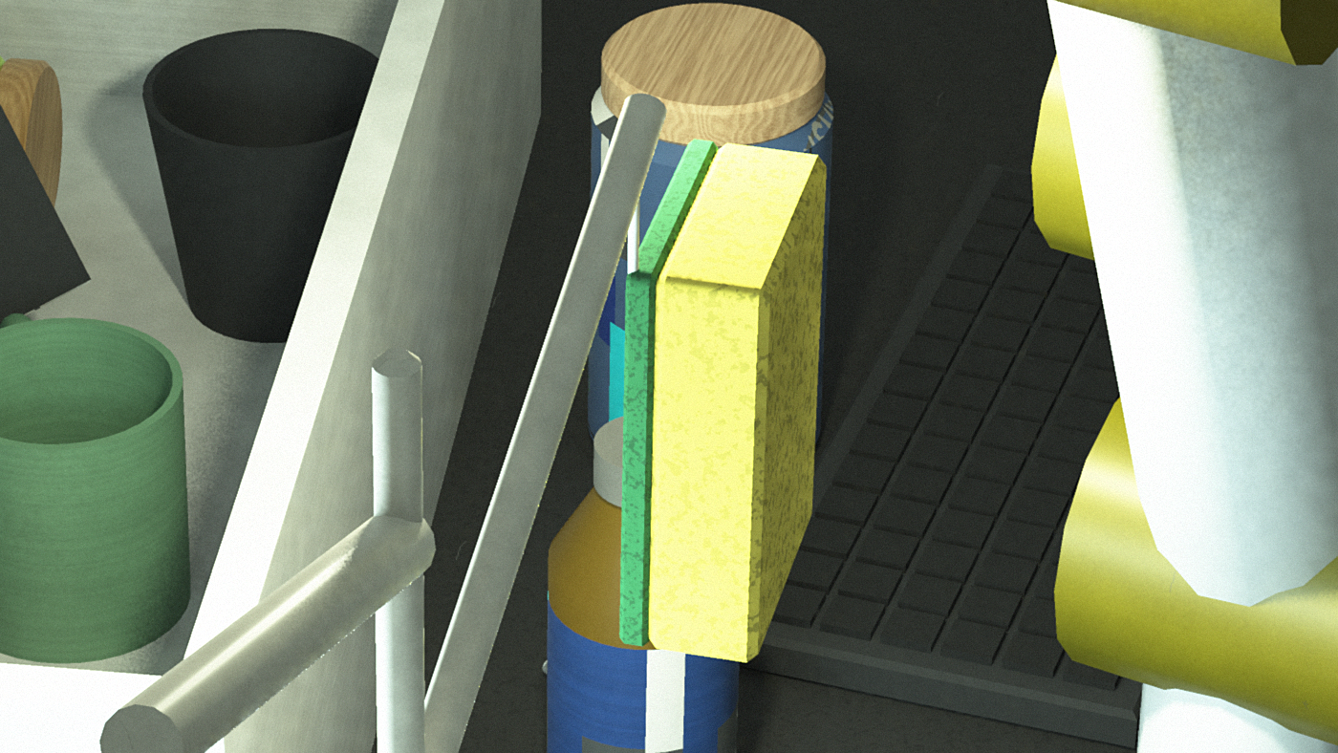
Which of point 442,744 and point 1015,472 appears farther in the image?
point 1015,472

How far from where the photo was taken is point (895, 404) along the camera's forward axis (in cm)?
166.0

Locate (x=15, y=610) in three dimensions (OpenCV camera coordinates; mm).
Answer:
(-197, 70, 1547)

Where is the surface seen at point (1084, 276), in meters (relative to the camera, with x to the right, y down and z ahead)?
(0.140, -0.034, 1.729)

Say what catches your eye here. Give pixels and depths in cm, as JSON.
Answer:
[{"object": "sponge", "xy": [721, 398], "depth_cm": 103.6}, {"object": "cup", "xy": [253, 165], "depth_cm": 166.0}]

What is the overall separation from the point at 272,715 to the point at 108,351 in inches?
10.63

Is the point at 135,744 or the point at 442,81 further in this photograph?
the point at 442,81

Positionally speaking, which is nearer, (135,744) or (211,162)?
(135,744)

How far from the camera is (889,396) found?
166.4cm

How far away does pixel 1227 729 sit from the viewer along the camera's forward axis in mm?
1320

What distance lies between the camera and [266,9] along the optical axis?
5.980 feet

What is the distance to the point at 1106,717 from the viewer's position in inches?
60.17

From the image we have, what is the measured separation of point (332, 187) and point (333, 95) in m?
0.061

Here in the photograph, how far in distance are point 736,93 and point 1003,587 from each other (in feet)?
0.565

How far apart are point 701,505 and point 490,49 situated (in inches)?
25.78

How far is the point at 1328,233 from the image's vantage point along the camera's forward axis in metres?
1.186

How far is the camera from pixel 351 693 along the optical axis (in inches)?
58.07

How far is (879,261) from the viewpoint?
1.767m
